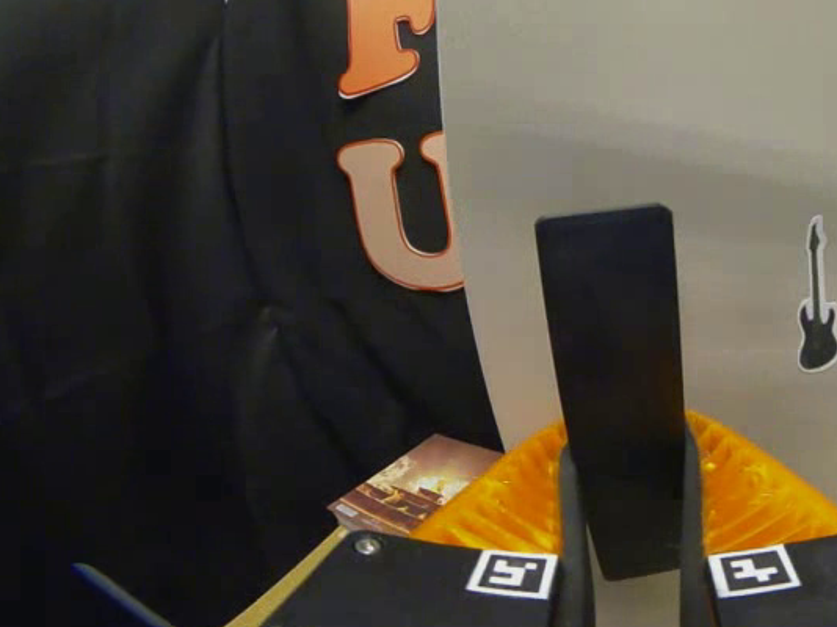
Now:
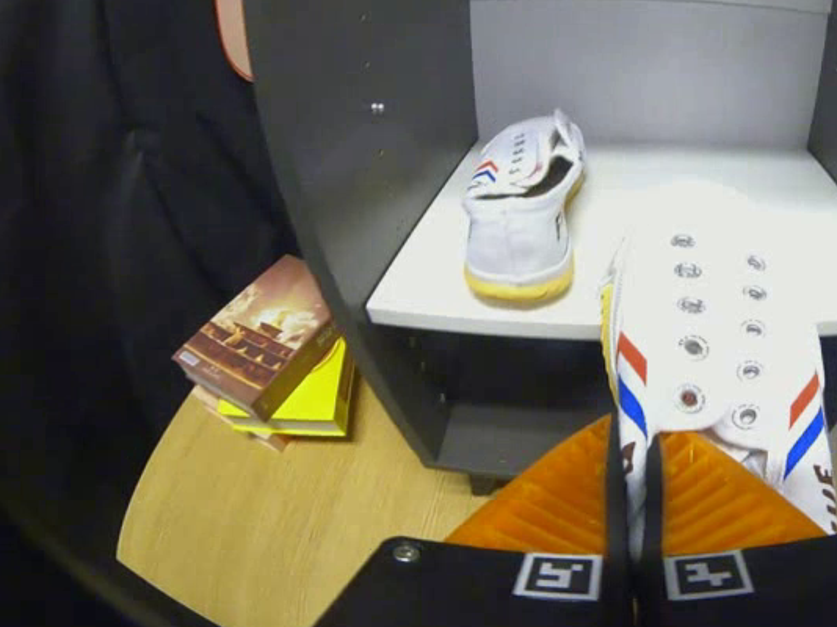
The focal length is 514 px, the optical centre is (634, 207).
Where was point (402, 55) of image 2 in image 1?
hidden
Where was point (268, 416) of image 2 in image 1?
hidden
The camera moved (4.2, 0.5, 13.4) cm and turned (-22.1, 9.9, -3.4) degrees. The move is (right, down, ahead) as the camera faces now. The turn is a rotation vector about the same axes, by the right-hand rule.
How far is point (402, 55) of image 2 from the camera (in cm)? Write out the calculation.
Match in image 1: hidden, so can't triangulate
Depth ≈ 33.4 cm
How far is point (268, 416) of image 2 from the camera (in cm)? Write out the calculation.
Match in image 1: hidden, so can't triangulate
Depth ≈ 42.0 cm
